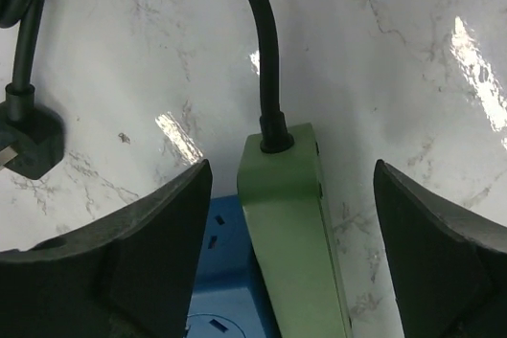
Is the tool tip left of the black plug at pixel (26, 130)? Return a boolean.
False

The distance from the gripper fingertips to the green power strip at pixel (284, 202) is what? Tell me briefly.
Something like 2.2 centimeters.

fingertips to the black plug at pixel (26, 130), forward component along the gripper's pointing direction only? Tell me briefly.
3.5 centimeters more.

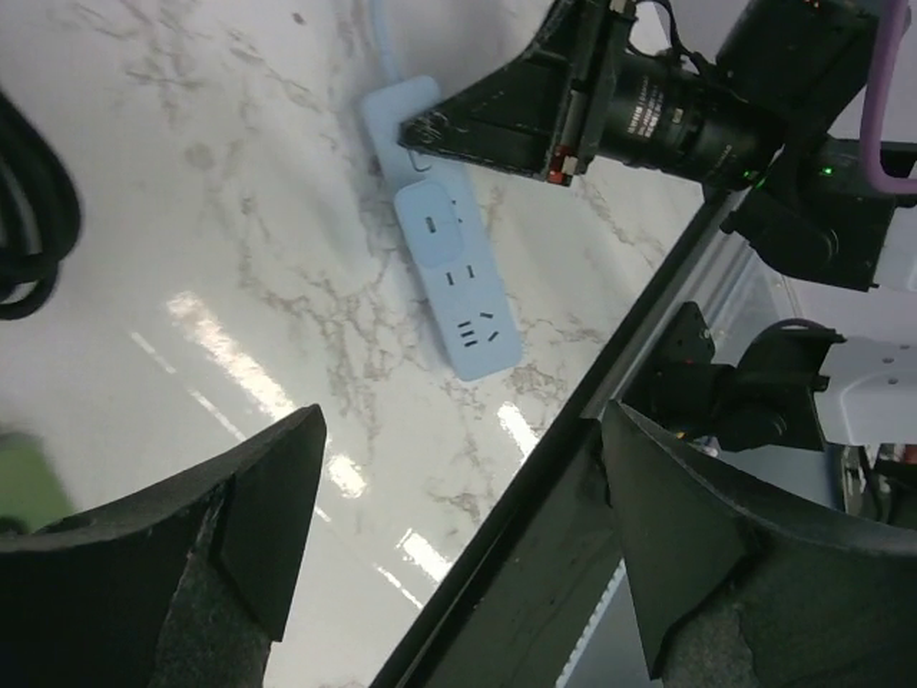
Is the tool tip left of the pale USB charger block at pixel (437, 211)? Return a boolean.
False

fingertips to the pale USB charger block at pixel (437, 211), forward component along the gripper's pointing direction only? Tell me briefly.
17.2 centimeters more.

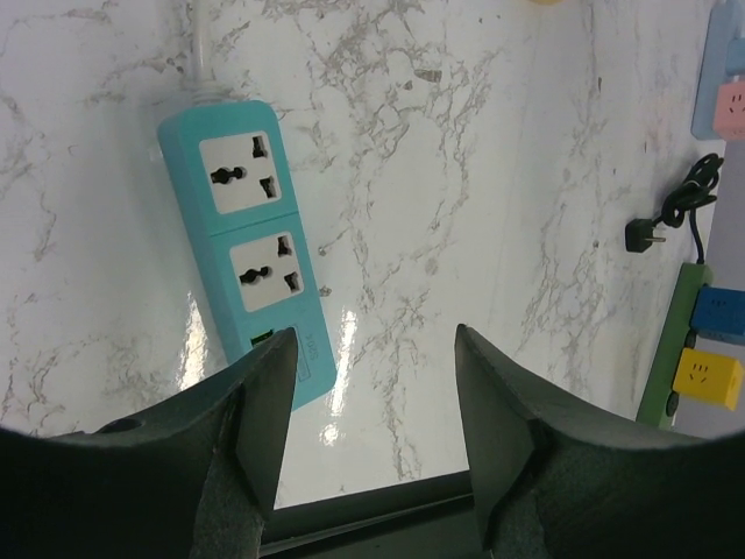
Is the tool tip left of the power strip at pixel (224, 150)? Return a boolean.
False

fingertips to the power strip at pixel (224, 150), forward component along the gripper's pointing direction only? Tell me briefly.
9.7 centimeters more.

